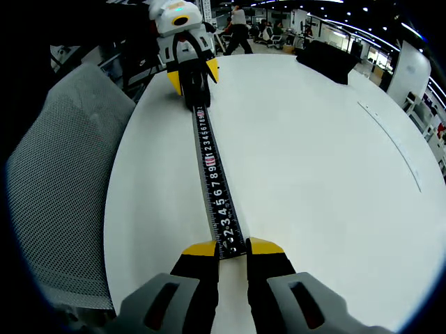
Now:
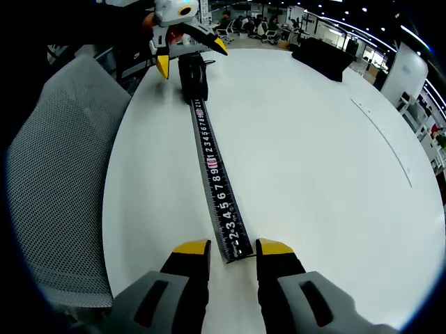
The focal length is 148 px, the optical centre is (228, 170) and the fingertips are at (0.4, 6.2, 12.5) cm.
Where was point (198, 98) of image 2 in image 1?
[201, 105]
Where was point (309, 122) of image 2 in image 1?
[314, 127]
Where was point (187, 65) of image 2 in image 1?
[188, 72]
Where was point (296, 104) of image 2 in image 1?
[301, 110]
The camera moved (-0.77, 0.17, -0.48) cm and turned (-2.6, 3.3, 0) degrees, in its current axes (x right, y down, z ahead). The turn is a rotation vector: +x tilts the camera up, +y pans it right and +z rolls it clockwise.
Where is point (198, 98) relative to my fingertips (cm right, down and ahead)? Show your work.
In image 1: (201, 105)
Lens distortion: small
With the camera's turn undone = (201, 105) rotated by (2.6, -3.3, 0) degrees = (191, 96)
Shift in x = 191 - 198 = -7 px, too small to triangulate
Depth by eye ≈ 22.8 cm
Right of the camera ≈ -5.1 cm
Down from the camera ≈ -12.4 cm
From the fingertips = (right, down, depth) - fingertips = (-5.1, -12.4, 22.8) - (0.4, 6.2, 12.5) = (-5.5, -18.6, 10.3) cm
Is that point where the fingertips would close? no
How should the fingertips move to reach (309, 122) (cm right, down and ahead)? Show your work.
In image 1: (314, 127)
Lens distortion: too large to triangulate
Depth by eye ≈ 21.5 cm
Right of the camera ≈ 13.6 cm
Down from the camera ≈ -8.3 cm
From the fingertips = (right, down, depth) - fingertips = (13.6, -8.3, 21.5) - (0.4, 6.2, 12.5) = (13.2, -14.5, 9.0) cm
Is that point where the fingertips would close? no
